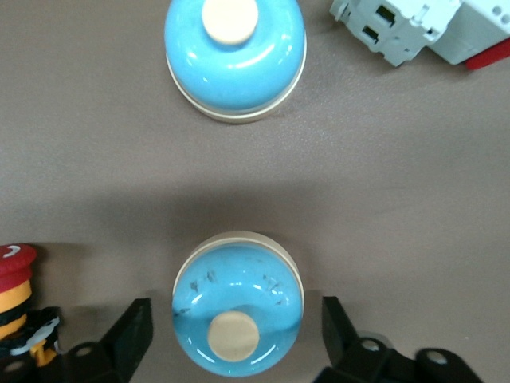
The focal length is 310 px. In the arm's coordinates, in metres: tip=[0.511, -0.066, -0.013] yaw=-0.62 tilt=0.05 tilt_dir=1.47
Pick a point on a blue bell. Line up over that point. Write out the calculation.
Blue bell: at (237, 314)
Where the gripper would land: (236, 305)
Error right in the picture ≈ 0.005 m
Error up in the picture ≈ 0.016 m, after correcting for the viewing angle (in raw pixels, the point is below the landing spot)
Picture right, in the arm's axes = (cos(yaw), sin(yaw)) = (cos(-0.62), sin(-0.62)) = (0.814, -0.581)
Picture up, in the arm's axes = (-sin(yaw), cos(yaw)) = (0.581, 0.814)
Move = error right * picture right + error up * picture up = 0.005 * (0.814, -0.581) + 0.016 * (0.581, 0.814) = (0.013, 0.010) m
New position = tip + move = (0.511, -0.066) + (0.013, 0.010) = (0.524, -0.056) m
Distance to move = sqrt(0.013^2 + 0.010^2) = 0.016 m
Lined up before the move (within 0.02 m)? 0.016 < 0.02, so yes
